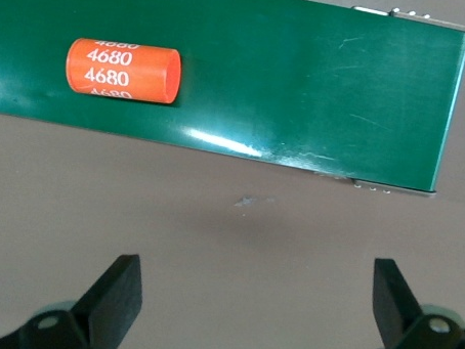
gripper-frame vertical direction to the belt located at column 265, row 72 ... up
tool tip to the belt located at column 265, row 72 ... 21.7 centimetres
